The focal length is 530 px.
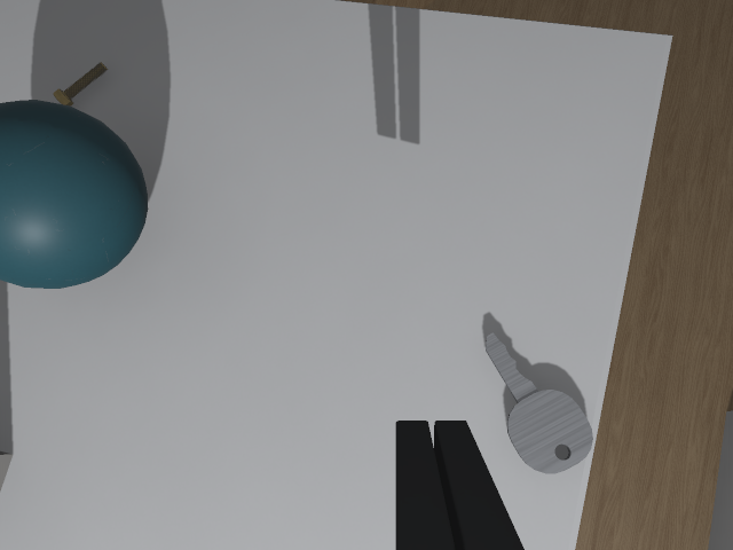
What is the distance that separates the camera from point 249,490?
0.503ft

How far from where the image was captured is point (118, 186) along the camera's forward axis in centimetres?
15.2

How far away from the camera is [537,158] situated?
0.167 meters

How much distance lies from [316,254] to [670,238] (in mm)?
901

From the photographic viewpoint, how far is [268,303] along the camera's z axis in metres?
0.169

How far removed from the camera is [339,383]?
0.517 feet

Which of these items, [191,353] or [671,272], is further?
[671,272]

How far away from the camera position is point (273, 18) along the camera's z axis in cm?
20.4

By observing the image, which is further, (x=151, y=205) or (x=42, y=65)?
(x=42, y=65)

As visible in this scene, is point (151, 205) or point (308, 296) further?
point (151, 205)

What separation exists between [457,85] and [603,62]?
4.7 cm

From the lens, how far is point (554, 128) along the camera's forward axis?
0.169 metres

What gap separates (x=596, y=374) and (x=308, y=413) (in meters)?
0.082

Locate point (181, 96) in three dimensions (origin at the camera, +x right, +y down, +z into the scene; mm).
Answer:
(-71, -68, 201)

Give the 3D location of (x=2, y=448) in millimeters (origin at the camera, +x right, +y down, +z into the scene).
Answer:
(-119, 57, 172)

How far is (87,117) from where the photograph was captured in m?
0.155
